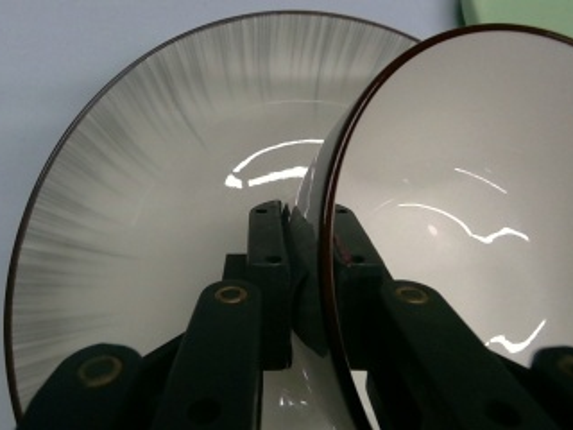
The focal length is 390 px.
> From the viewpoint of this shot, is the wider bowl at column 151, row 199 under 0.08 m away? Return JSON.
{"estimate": false}
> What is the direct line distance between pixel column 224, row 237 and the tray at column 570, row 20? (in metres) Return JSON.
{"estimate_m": 0.207}
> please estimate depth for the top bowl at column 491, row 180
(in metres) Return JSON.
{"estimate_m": 0.144}
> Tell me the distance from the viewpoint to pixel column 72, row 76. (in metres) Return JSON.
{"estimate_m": 0.135}
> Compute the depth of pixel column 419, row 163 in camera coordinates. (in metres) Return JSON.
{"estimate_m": 0.138}
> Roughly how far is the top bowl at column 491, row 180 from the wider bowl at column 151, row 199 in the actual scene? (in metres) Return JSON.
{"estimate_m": 0.120}
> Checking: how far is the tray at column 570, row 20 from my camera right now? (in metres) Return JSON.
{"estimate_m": 0.205}
